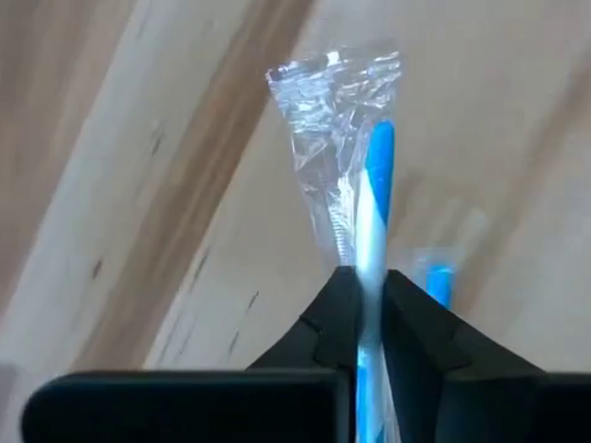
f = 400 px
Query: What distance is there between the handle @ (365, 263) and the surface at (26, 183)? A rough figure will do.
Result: The distance is about 10 cm.
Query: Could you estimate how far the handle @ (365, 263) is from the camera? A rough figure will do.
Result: Around 10 cm.
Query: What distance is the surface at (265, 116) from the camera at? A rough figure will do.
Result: About 12 cm.
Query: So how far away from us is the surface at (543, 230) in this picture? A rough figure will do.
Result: The camera is 14 cm from the surface at (543, 230).
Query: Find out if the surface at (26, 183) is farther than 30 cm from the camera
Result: No
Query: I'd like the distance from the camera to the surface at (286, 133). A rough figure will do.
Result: Close to 12 cm.
